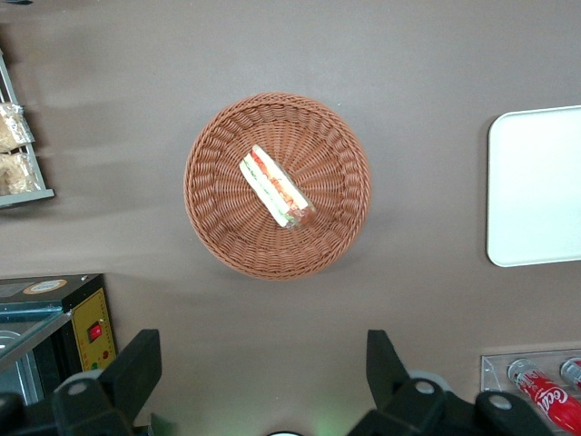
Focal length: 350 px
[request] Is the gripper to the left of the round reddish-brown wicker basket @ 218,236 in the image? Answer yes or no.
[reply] no
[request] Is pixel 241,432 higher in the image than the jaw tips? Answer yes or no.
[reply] no
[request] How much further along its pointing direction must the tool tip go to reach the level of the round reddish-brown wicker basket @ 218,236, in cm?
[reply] 42.8
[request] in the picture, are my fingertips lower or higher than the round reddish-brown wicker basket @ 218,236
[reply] lower
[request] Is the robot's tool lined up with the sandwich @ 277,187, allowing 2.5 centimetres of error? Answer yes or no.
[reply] no
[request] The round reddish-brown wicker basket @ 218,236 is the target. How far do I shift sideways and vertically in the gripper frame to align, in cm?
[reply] left 11.1 and down 4.2
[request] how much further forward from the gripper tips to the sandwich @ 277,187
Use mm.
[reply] 358
